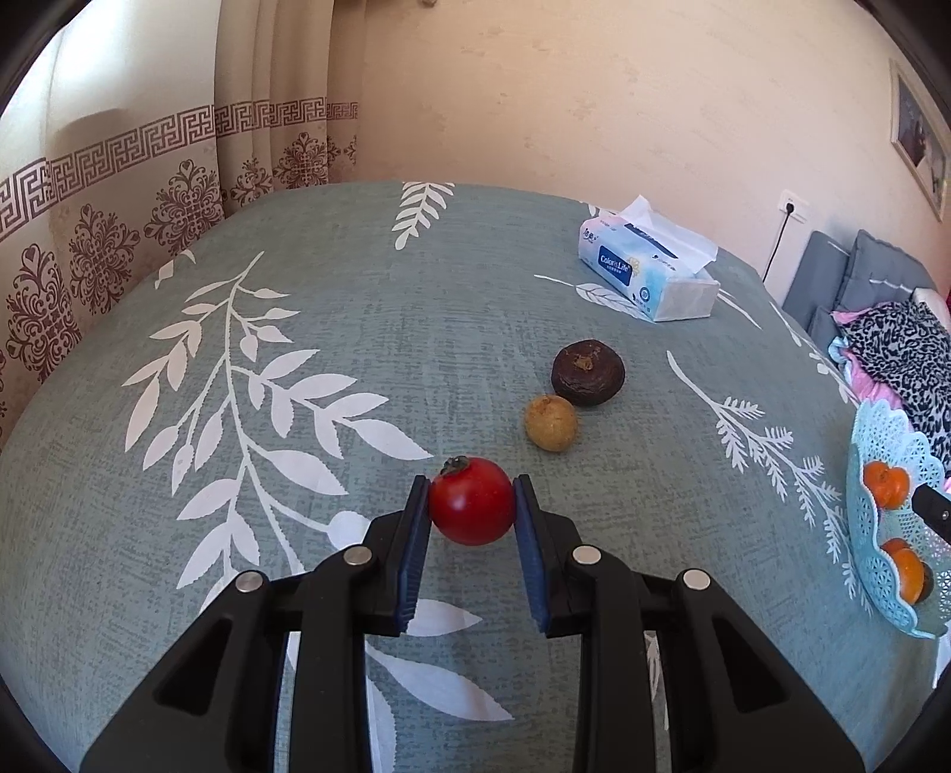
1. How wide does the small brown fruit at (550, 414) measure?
Approx. 2.5cm
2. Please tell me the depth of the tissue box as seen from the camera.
Approx. 28.1cm
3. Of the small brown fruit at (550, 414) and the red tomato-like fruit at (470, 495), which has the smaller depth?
The red tomato-like fruit
